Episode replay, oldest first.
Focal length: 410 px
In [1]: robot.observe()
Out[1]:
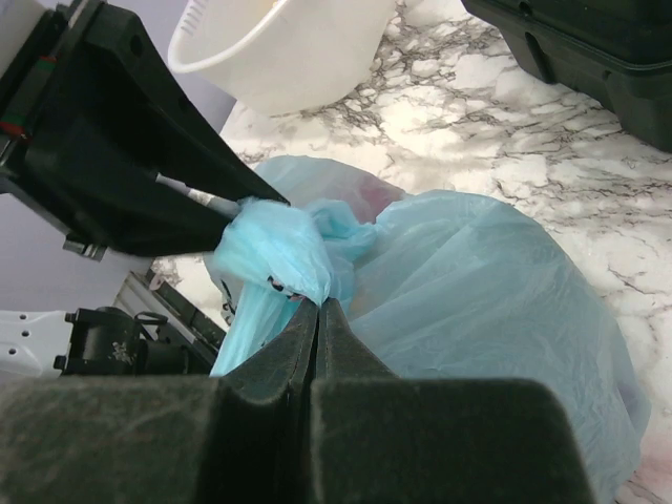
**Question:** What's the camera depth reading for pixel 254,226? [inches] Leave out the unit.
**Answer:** 6.8

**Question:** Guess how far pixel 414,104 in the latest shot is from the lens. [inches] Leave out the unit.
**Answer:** 17.3

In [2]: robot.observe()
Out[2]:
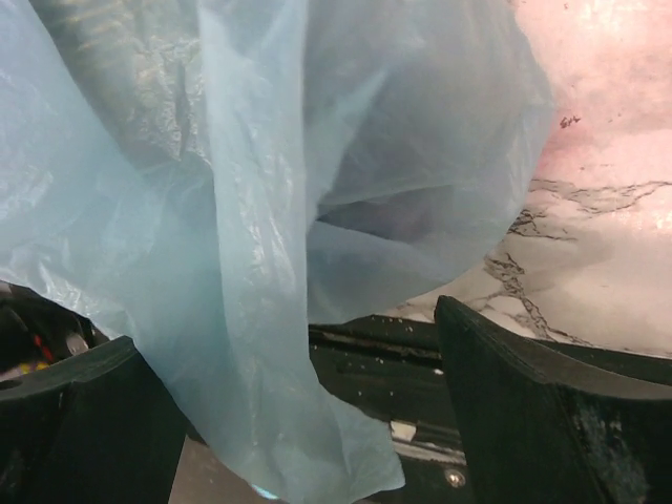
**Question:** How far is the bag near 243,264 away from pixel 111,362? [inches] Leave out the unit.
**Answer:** 1.7

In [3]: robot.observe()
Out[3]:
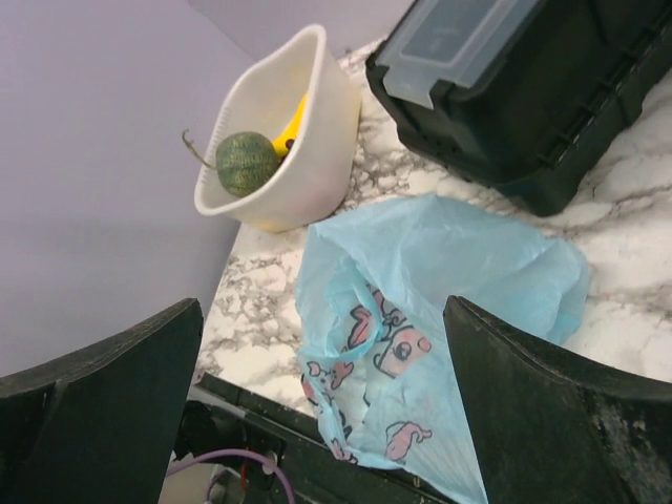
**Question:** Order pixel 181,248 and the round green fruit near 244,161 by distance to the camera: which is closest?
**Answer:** round green fruit near 244,161

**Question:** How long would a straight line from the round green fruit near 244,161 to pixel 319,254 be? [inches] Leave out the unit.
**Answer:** 11.2

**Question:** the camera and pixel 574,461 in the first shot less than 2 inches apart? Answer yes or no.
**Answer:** Yes.

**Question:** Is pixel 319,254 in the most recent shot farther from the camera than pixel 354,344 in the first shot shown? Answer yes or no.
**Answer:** Yes.

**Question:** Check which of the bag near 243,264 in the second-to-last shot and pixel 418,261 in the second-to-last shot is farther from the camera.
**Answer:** pixel 418,261 in the second-to-last shot

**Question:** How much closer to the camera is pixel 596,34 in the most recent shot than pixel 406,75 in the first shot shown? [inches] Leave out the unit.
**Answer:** 5.3

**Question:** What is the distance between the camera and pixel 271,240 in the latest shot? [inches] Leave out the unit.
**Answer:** 31.4

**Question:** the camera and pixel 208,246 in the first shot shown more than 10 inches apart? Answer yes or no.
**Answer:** No.

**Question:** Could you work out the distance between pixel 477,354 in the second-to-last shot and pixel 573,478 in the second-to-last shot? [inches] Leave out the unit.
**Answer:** 1.7

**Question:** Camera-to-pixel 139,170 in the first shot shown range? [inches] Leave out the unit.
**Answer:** 6.5

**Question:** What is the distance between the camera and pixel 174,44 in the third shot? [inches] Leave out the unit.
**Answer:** 33.5

